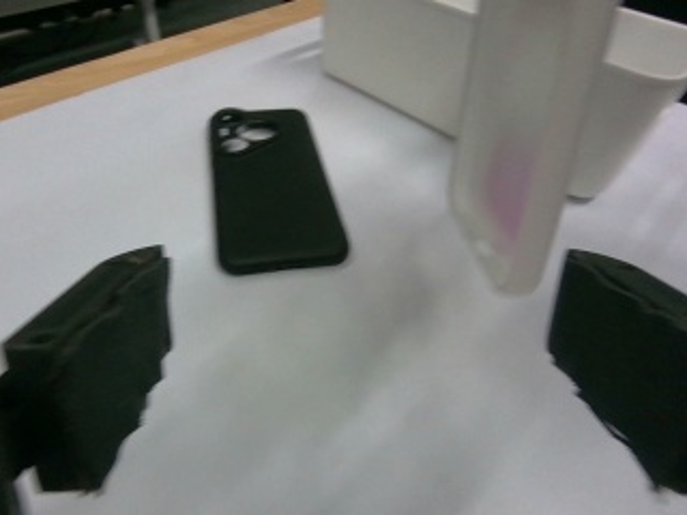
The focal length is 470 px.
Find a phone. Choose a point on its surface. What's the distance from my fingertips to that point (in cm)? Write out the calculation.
Where the fingertips would meet: pixel (357, 289), depth ≈ 11.4 cm
Phone: pixel (282, 232), depth ≈ 27.6 cm
Ahead = object depth - fingertip depth = 27.6 - 11.4 = 16.2 cm
Right of the fingertips ≈ -3.1 cm
Down from the fingertips ≈ -2.2 cm
Distance = √(ahead² + right² + down²) = √(16.2² + (-3.1)² + (-2.2)²) = 16.6 cm
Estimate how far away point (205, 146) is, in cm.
34.8
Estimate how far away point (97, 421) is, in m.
0.069
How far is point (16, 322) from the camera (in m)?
0.236
